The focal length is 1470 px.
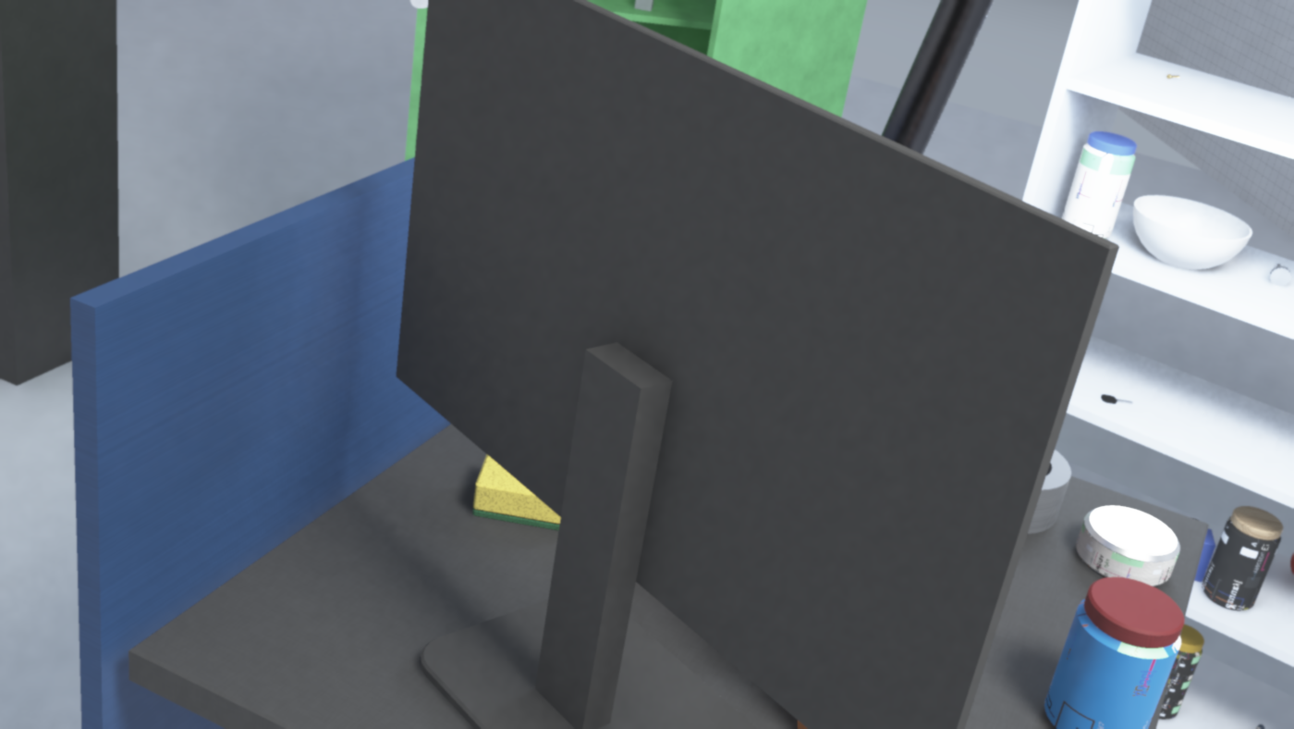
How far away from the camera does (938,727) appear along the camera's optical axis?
780 mm

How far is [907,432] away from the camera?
75.9 cm

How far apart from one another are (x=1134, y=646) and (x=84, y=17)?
2.237 m

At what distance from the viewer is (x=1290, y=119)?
209.4 centimetres

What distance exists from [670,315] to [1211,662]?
1.987 meters

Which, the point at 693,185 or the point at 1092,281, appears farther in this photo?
the point at 693,185

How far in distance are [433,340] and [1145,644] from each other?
22.06 inches

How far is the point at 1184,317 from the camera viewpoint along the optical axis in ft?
13.155

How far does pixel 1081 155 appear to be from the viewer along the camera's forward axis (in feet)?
7.239

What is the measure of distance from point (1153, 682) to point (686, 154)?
0.527 m

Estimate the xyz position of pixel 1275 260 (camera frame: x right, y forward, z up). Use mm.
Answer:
(973, 2275, 161)

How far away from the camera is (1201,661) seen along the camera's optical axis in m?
2.539

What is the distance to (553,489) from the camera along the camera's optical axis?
102.1cm

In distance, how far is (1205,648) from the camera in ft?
8.548

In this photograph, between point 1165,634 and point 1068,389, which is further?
point 1165,634

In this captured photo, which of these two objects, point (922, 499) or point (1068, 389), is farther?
point (922, 499)

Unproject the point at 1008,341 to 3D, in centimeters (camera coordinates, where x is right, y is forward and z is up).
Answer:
(17.2, 69.9, 1.1)
